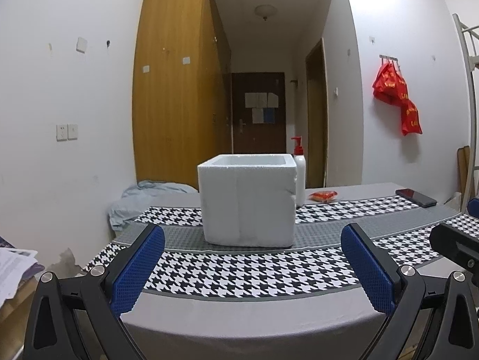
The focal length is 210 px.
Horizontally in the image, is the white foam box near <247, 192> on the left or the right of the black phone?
left
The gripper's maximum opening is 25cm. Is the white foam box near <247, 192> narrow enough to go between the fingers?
Yes
